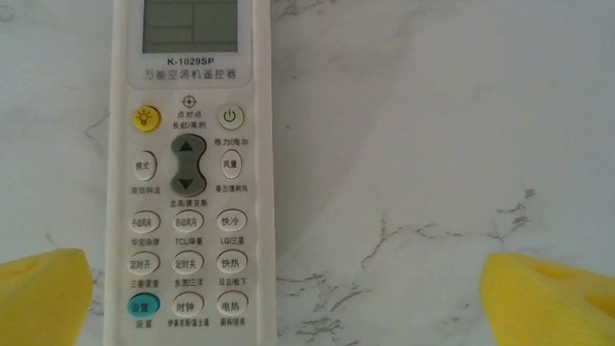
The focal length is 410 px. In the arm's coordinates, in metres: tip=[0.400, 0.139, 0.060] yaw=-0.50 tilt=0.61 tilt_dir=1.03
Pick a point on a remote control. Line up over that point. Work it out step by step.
Remote control: at (191, 282)
Where the gripper would land: (283, 244)
Gap right in the image ≈ -0.027 m
Gap up in the image ≈ -0.008 m
Image right, in the arm's axes = (cos(yaw), sin(yaw)) = (cos(-0.50), sin(-0.50)) = (0.878, -0.479)
Image up, in the arm's axes = (-sin(yaw), cos(yaw)) = (0.479, 0.878)
Move = gap right · image right + gap up · image up = -0.027 · (0.878, -0.479) + (-0.008) · (0.479, 0.878) = (-0.028, 0.006) m
Target = tip + move = (0.400, 0.139) + (-0.028, 0.006) = (0.372, 0.145) m
Length of the move = √((-0.028)² + 0.006²) = 0.029 m
Lined up before the move (within 0.02 m)? 0.029 ≥ 0.02, so no
